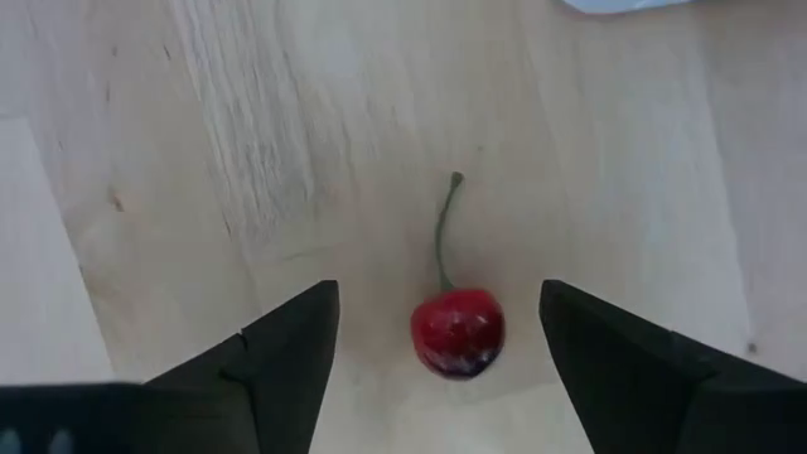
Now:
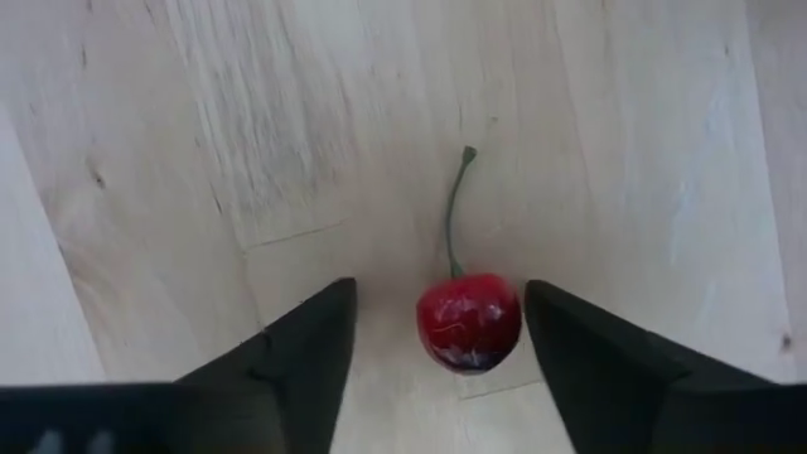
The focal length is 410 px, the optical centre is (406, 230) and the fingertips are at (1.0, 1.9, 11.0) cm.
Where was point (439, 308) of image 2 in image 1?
[432, 320]
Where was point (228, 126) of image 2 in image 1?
[238, 154]
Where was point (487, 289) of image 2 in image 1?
[474, 302]
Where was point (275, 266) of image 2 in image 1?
[279, 280]
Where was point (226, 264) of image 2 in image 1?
[233, 278]
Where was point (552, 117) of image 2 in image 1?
[530, 146]
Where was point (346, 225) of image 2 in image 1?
[344, 242]
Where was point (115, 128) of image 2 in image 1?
[134, 158]
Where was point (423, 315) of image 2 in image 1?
[417, 326]
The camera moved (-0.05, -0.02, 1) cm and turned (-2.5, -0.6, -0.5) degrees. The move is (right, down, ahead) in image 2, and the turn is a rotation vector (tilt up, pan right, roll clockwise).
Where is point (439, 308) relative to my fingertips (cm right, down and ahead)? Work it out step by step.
Same point in image 1: (432, 320)
Lens distortion: small
Without the rotation = (432, 320) rotated by (2.5, 0.6, 0.5) degrees = (435, 302)
Parallax in y = 302 - 308 = -6 px, too small to triangulate
Depth by eye ≈ 9.5 cm
Right of the camera = (x - centre x) * depth / focal length = (439 - 406) * 9.5 / 410 = 0.8 cm
Down from the camera = (y - centre y) * depth / focal length = (308 - 230) * 9.5 / 410 = 1.8 cm
From the fingertips = (right, down, depth) - fingertips = (0.8, 1.8, 9.5) - (1.0, 1.9, 11.0) = (-0.2, -0.1, -1.5) cm
Between the fingers? yes
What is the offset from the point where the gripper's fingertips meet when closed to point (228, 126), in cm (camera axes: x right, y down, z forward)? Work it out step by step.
Same point in image 1: (238, 154)
Lens distortion: small
Without the rotation = (238, 154) rotated by (2.5, 0.6, 0.5) degrees = (242, 134)
Parallax in x = 242 - 228 = 14 px
Pixels from centre = 242 - 406 = -164 px
Depth = (focal length * move right - pixels from centre * move ahead) / parallax = (410 * (-0.05) - (-164) * 1) / 14 = (-20.5 - (-164)) / 14 = 143.5 / 14 = 10.2 cm
Right of the camera = (x - centre x) * depth / focal length = (228 - 406) * 10.2 / 410 = -4.4 cm
Down from the camera = (y - centre y) * depth / focal length = (126 - 230) * 10.2 / 410 = -2.6 cm
From the fingertips = (right, down, depth) - fingertips = (-4.4, -2.6, 10.2) - (1.0, 1.9, 11.0) = (-5.4, -4.5, -0.8) cm
Between the fingers? no
